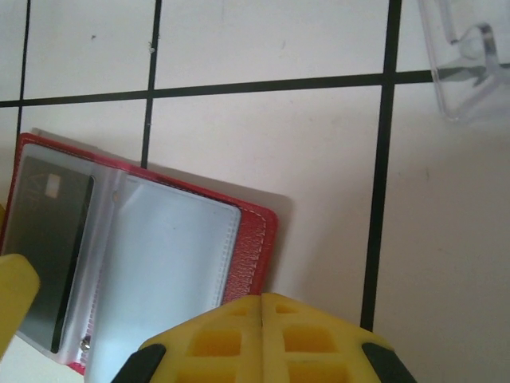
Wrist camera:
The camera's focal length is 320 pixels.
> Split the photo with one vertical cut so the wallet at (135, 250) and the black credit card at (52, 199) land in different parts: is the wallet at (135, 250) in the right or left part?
right
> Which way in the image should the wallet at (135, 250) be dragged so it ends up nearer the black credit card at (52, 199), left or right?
left
